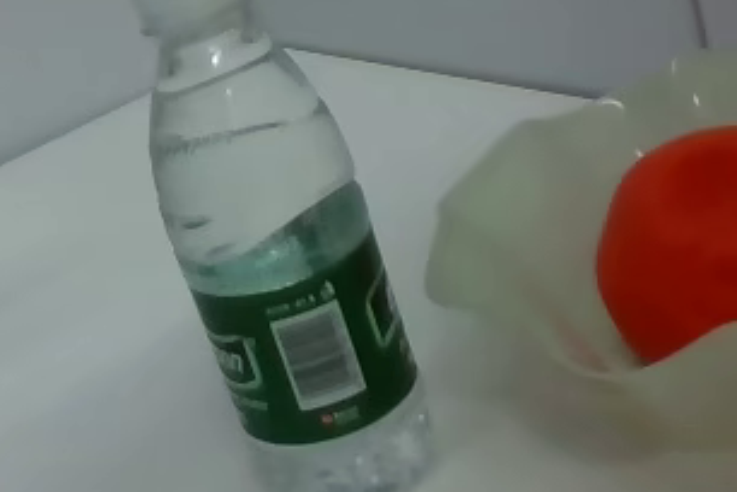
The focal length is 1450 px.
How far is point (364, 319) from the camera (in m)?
0.43
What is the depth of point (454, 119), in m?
0.73
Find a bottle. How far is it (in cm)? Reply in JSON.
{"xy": [263, 211], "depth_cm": 41.0}
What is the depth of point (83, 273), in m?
0.70
